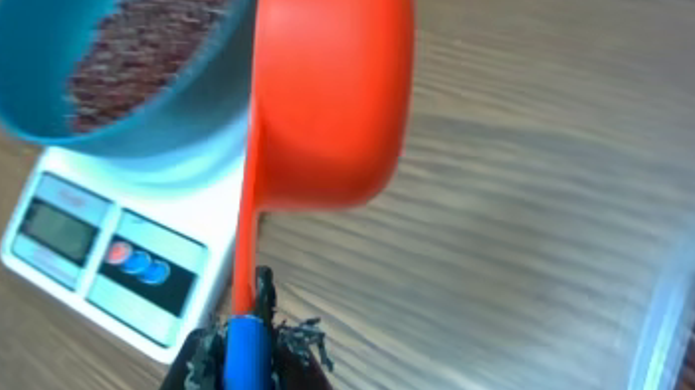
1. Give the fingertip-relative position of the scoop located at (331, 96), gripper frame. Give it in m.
0.011 meters to the right, 0.032 meters up, 0.026 meters forward
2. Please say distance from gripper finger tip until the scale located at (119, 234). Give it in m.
approx. 0.280 meters
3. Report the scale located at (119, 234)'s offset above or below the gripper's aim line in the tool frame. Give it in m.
0.132 meters down
